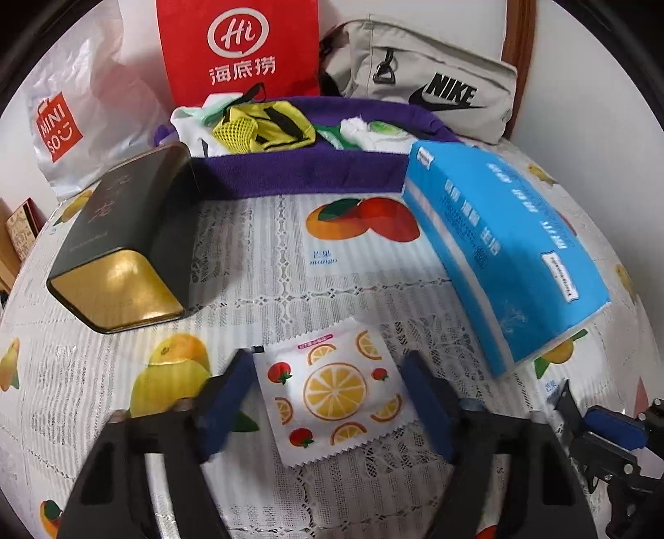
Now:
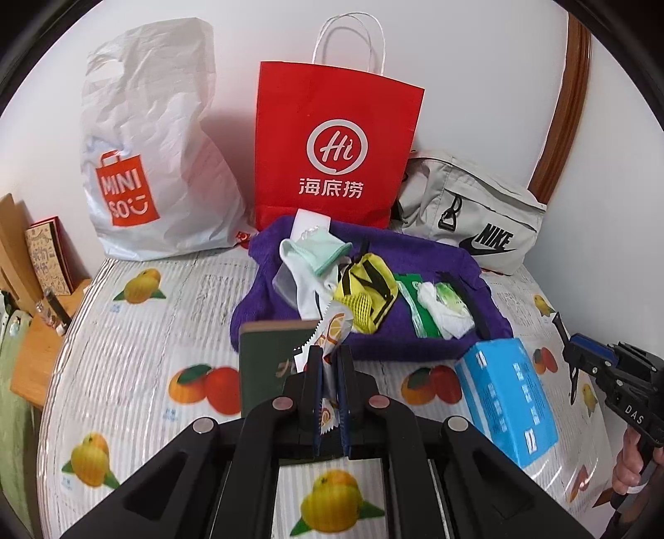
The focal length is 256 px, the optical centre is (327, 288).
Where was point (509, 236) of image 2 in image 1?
[472, 90]
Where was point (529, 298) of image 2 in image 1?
[521, 165]
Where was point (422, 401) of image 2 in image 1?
[343, 236]
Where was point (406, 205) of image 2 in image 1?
[334, 73]
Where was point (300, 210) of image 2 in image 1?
[211, 95]
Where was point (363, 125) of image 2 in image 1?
[257, 7]
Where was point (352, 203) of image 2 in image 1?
[268, 79]
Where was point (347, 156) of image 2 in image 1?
[249, 37]
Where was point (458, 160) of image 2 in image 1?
[378, 17]
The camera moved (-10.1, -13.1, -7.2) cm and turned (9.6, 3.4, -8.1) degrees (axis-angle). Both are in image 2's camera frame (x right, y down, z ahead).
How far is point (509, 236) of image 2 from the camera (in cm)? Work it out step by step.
Same point in image 1: (472, 90)
Lens distortion: too large to triangulate
Estimated depth ≈ 39.5 cm
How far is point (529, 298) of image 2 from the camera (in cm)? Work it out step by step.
Same point in image 1: (521, 165)
Lens distortion: too large to triangulate
Estimated depth ≈ 42.1 cm
